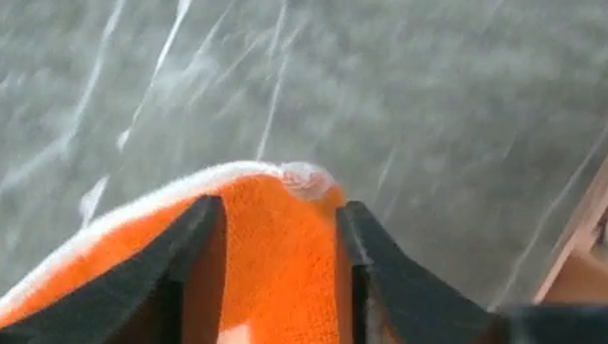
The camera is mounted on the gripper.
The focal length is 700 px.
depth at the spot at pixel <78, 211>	15 in.
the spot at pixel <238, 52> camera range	15 in.
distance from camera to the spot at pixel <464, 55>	14 in.
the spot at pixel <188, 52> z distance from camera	15 in.
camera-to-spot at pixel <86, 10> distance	16 in.
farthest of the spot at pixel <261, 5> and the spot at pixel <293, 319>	The spot at pixel <261, 5>.
